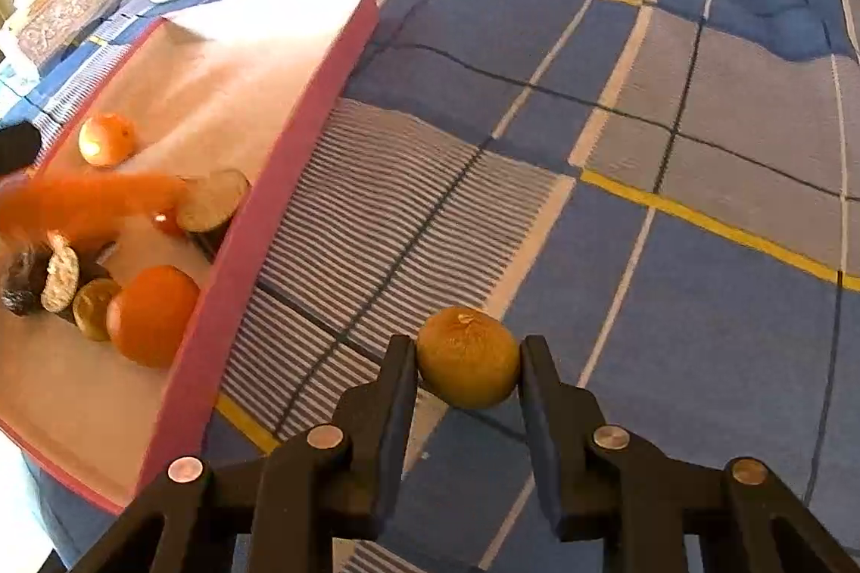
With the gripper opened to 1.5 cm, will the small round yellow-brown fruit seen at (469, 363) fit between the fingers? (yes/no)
No.

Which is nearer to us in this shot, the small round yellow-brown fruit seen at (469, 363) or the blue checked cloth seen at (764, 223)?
The small round yellow-brown fruit.

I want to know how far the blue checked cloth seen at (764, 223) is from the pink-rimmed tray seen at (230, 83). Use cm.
Around 30.0 cm.

